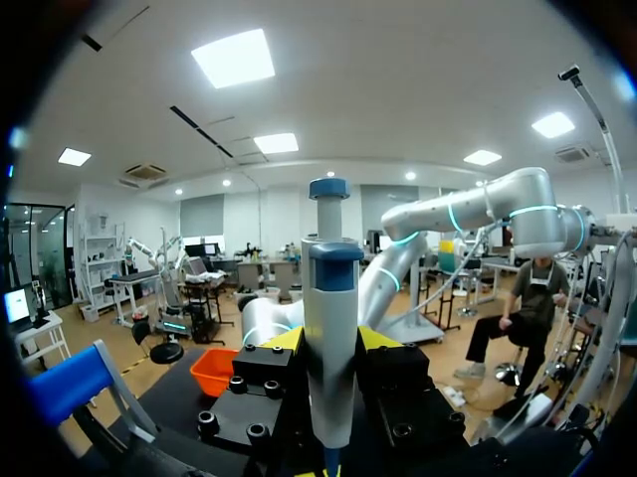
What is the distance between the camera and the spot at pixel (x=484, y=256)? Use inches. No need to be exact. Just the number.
133

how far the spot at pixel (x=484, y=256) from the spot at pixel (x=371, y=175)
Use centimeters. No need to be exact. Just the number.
300

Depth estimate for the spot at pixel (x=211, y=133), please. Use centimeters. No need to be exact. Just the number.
219

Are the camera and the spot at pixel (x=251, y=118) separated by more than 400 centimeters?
no

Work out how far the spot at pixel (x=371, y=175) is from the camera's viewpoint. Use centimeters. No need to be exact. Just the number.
448

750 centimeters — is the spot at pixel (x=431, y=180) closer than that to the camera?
yes

